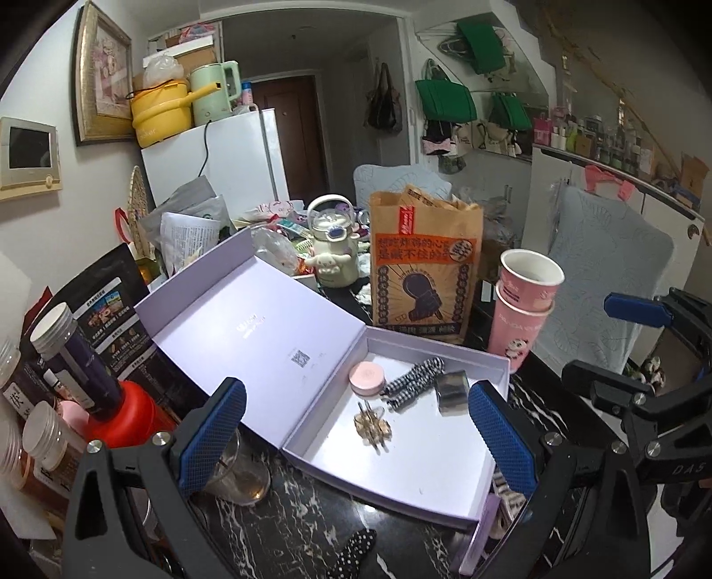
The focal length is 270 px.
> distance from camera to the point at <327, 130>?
3.26 m
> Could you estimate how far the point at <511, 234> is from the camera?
1.68 m
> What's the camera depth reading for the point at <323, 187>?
3.82 m
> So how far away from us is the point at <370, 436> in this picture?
0.32 m
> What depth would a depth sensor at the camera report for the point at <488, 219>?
1.86 m
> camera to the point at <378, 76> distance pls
1.73 m
